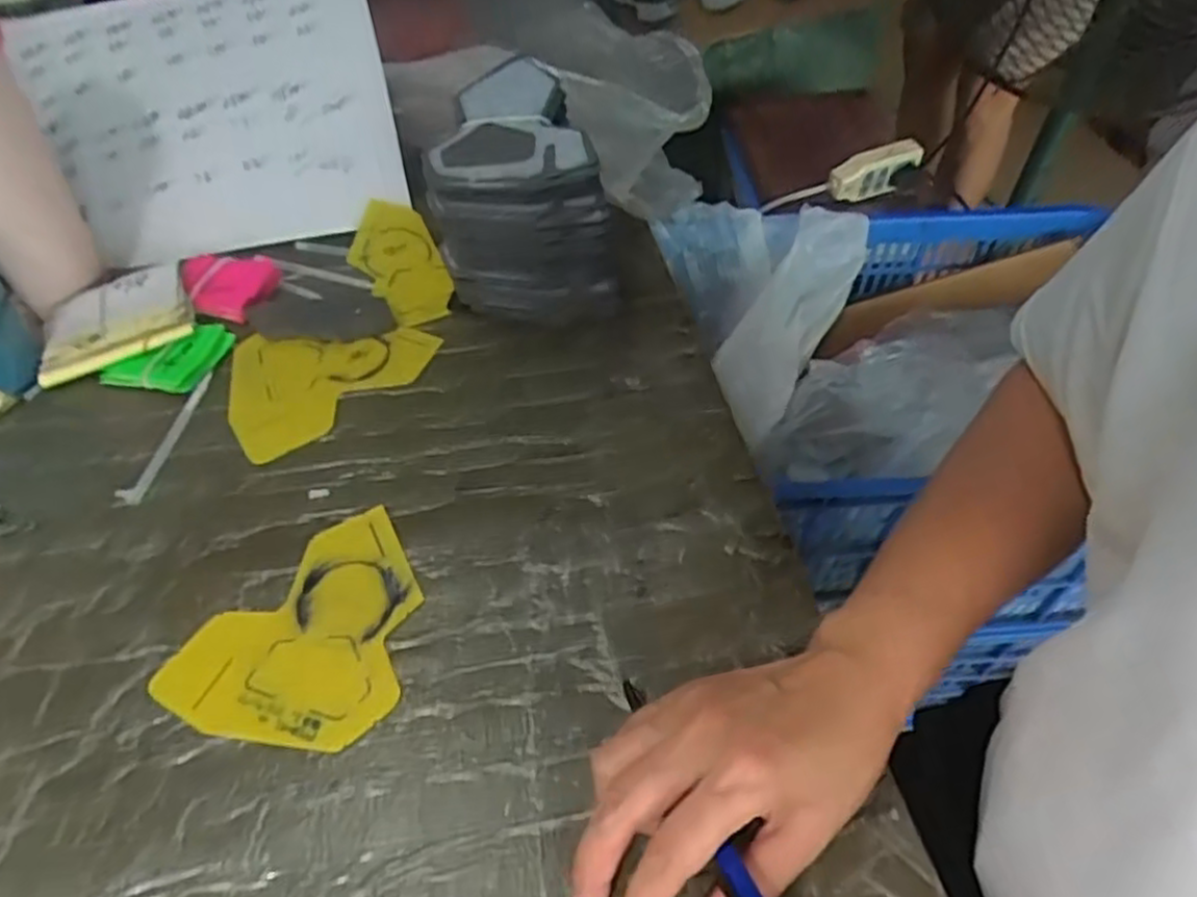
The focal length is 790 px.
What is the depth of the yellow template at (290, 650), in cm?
38.4
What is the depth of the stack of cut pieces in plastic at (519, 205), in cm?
51.9
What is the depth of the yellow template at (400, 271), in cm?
56.4
